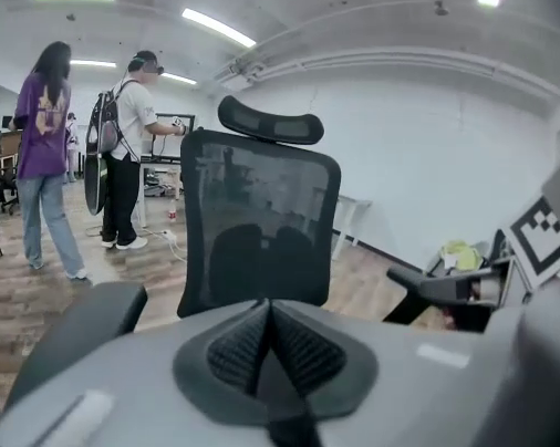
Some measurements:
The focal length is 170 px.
What's the distance from my viewpoint to the backrest located at (x=256, y=221)? -> 0.464 meters
Quick one: depth of point (x=410, y=232)? -> 2.051 meters
Which of point (x=279, y=163) or point (x=194, y=301) is the shorter distance from the camera? -> point (x=194, y=301)
please estimate depth for point (x=341, y=253) -> 2.101 meters
So which is further, point (x=199, y=152) or point (x=113, y=179)? -> point (x=113, y=179)
How far into the scene is point (x=193, y=99), counting from the camera? -> 4.085 meters
The backrest located at (x=256, y=221) to point (x=113, y=179), how far? -> 1.359 meters
